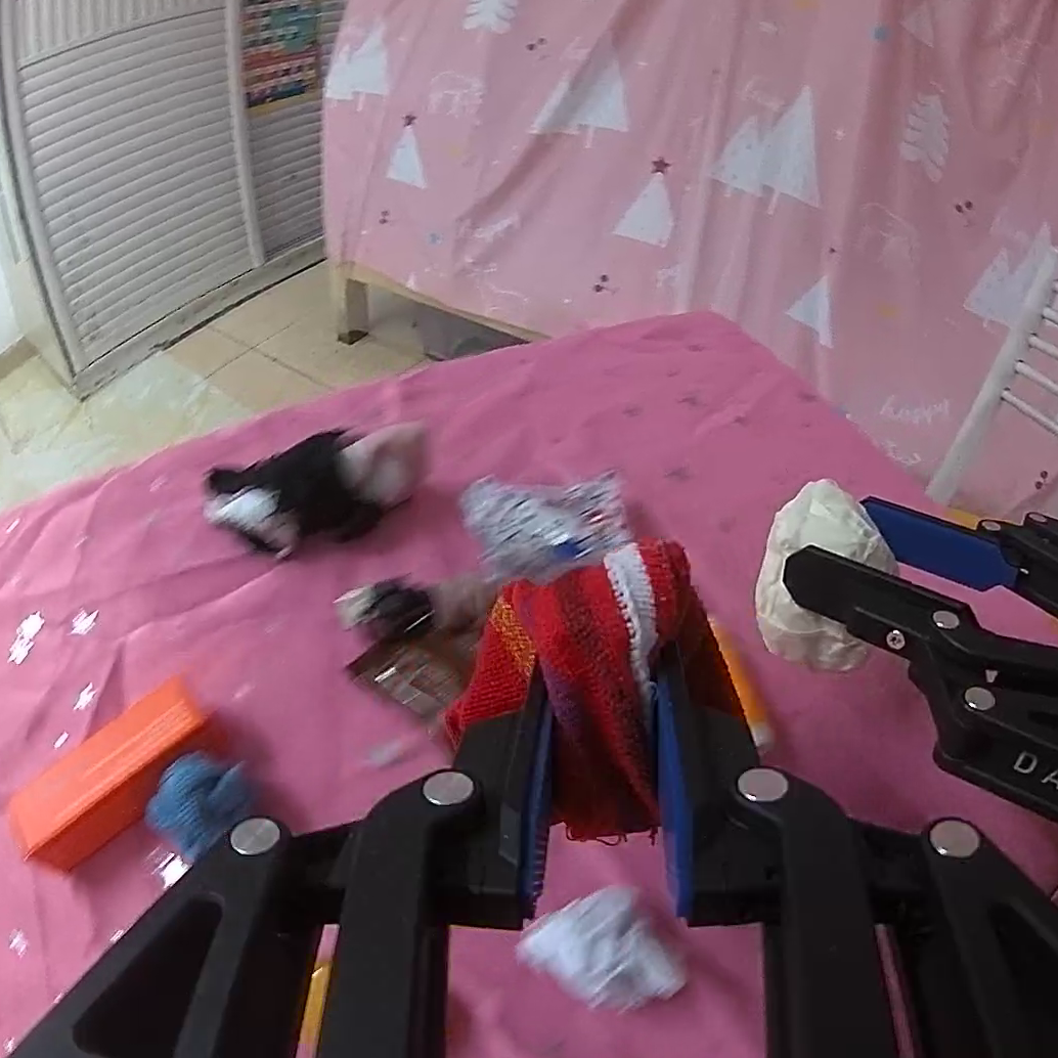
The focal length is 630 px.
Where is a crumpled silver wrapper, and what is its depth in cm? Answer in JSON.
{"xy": [550, 518], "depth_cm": 23.3}
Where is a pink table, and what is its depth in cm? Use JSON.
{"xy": [90, 594], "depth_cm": 20.8}
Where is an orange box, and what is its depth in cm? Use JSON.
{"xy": [111, 774], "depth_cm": 14.2}
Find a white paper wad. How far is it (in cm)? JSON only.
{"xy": [607, 948], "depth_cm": 13.6}
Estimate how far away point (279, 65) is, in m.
1.437
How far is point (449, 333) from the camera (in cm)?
163.2
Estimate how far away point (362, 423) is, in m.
0.302
